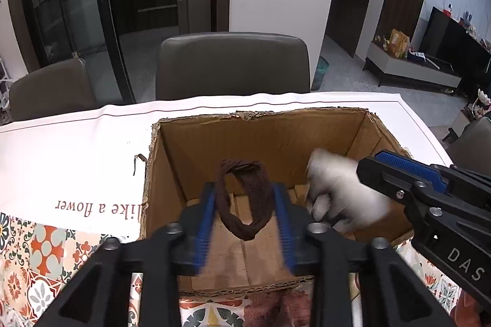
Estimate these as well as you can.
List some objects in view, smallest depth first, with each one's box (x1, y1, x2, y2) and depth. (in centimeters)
cardboard box: [141, 108, 411, 296]; 21.3 cm
dark gray chair: [155, 32, 310, 100]; 46.6 cm
teal trash bin: [311, 56, 329, 91]; 162.0 cm
cardboard box: [387, 29, 410, 58]; 167.0 cm

